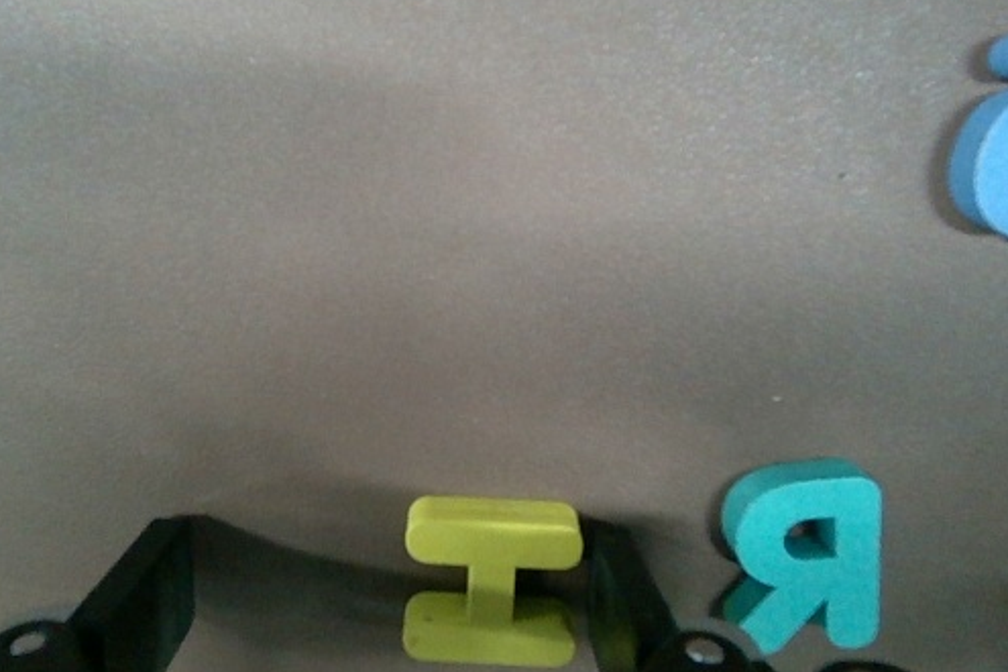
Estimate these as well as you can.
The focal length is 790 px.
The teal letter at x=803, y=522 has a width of 1 inch.
